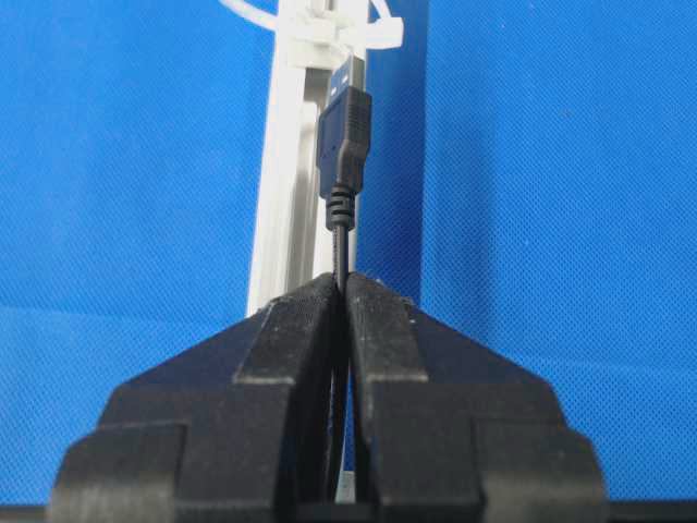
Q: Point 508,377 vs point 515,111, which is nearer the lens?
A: point 508,377
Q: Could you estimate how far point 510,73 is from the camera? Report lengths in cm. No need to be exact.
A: 25 cm
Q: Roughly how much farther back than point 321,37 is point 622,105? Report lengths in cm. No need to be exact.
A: 4 cm
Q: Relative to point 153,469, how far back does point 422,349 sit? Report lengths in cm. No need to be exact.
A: 3 cm
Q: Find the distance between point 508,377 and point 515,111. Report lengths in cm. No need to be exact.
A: 18 cm
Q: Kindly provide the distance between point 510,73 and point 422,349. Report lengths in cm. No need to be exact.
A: 18 cm
